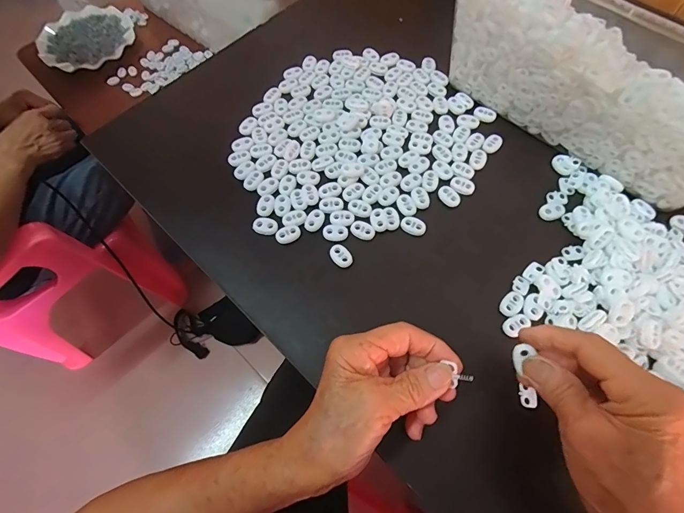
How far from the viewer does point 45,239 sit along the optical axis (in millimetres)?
641

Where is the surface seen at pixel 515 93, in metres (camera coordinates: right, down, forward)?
(0.165, -0.155, 0.354)

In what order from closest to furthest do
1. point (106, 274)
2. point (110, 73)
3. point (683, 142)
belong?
point (683, 142) < point (110, 73) < point (106, 274)

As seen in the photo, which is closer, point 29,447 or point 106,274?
point 106,274

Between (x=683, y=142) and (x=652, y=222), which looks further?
(x=652, y=222)

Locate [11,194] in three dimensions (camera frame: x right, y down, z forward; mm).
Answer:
(-545, -103, 615)

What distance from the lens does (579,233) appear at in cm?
32.3

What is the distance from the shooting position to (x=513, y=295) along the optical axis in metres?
0.31

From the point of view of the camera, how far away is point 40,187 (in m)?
0.77

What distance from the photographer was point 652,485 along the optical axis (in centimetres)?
17.1

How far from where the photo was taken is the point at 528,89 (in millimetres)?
342

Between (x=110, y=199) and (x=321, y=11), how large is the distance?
0.58 metres

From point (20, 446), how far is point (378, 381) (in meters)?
1.64

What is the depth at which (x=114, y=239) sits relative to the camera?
0.85 metres

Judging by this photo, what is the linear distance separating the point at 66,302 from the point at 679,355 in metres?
1.38

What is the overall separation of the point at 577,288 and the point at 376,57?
0.32m

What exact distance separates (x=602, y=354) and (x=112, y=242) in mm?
936

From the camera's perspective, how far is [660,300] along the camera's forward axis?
290 millimetres

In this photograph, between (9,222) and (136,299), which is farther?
(136,299)

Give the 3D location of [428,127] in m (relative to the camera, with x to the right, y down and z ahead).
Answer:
(0.089, -0.133, 0.384)

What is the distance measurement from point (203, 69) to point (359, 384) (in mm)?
402

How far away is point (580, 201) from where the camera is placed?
1.129ft

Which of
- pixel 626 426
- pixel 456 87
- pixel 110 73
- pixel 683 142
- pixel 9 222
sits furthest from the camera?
pixel 110 73
